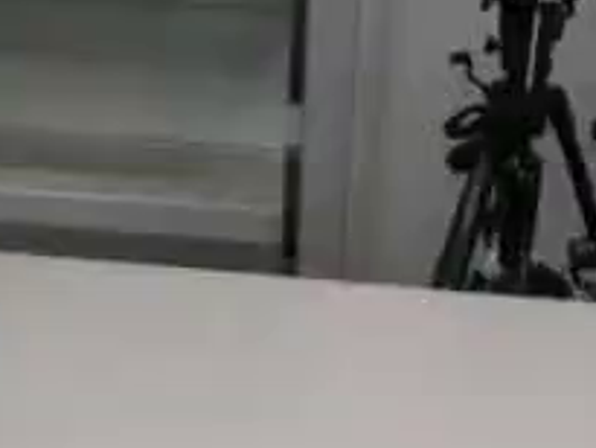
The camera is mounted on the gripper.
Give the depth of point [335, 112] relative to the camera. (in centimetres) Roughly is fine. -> ~116 centimetres
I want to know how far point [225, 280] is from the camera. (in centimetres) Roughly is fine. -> ~65 centimetres
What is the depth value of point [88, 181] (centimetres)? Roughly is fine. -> ~123 centimetres
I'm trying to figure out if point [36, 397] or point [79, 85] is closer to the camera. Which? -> point [36, 397]
